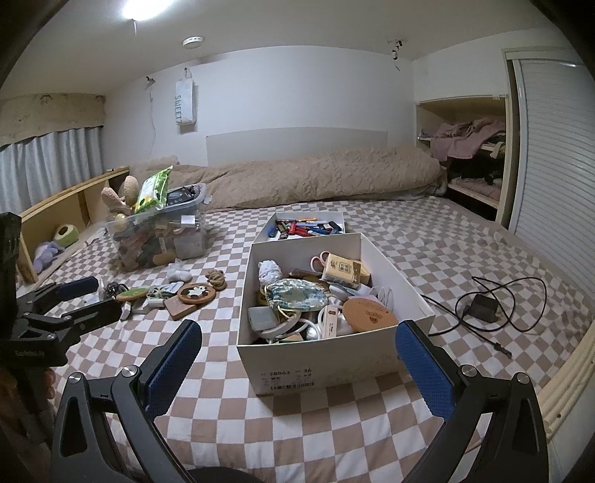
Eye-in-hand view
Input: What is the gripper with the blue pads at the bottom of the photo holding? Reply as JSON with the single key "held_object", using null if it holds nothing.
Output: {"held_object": null}
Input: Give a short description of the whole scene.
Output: A bedroom has a large surface covered in brown and white checked fabric, with open boxes and a clear plastic bin full of assorted items on it. Loose objects lie to the left and a black cable lies to the right. Behind them are a beige quilted cover, a white wall and shelves holding folded fabric.
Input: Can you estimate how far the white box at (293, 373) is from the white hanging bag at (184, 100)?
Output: Roughly 1445 mm
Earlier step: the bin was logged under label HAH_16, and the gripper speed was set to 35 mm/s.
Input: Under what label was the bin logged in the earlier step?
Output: HAH_16
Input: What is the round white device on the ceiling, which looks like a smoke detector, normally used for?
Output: A smoke detector is used to warn people of a possible fire by sounding an alarm when it senses smoke.
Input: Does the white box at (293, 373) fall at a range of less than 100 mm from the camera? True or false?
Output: False
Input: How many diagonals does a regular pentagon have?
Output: A regular pentagon has five diagonals.
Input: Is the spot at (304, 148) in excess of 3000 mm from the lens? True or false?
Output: False
